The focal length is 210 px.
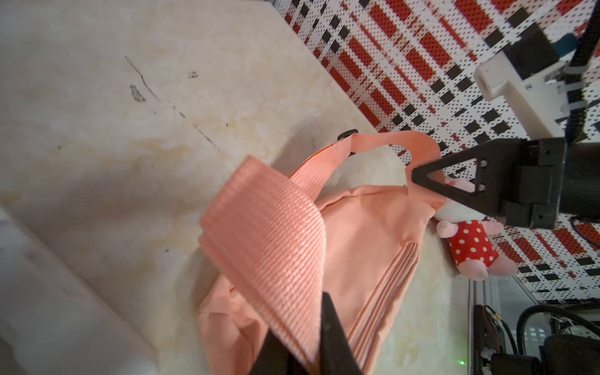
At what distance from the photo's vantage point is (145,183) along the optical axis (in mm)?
200

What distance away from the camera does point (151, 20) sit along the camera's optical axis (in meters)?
0.284

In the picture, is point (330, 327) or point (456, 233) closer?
point (330, 327)

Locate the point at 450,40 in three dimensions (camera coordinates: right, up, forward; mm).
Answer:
(277, 257, 397)

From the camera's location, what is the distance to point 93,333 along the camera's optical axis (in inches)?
4.60

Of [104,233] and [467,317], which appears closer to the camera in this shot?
[104,233]

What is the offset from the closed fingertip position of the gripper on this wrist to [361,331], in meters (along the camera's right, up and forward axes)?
(0.054, -0.077, 0.101)

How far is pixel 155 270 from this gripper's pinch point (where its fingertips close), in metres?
0.149

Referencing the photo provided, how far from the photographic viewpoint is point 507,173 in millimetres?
184

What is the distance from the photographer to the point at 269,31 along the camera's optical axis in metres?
0.429

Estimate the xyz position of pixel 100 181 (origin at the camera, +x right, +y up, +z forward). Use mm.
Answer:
(-176, 3, 182)

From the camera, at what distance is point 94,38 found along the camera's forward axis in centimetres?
23.3

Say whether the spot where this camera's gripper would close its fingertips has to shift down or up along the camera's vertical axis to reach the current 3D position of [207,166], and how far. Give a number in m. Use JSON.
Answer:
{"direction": "up", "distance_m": 0.070}

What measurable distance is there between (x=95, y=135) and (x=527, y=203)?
0.373m

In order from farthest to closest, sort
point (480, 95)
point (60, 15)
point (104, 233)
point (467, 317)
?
point (480, 95)
point (467, 317)
point (60, 15)
point (104, 233)

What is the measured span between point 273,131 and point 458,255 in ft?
1.306

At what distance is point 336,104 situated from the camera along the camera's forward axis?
44.4 centimetres

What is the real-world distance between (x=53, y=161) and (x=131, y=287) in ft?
0.381

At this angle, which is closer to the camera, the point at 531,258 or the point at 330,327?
the point at 330,327

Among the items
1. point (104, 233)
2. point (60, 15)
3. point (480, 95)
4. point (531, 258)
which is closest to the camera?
point (104, 233)

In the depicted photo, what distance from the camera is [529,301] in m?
0.511

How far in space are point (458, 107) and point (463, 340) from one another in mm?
405

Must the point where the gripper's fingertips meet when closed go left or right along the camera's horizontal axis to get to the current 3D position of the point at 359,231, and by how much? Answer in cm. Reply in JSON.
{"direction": "right", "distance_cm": 7.2}

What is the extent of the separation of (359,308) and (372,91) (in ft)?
1.519

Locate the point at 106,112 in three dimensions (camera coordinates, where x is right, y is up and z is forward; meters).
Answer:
(-0.195, 0.067, 0.208)

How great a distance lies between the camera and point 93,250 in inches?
6.37

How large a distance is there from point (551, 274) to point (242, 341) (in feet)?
2.368
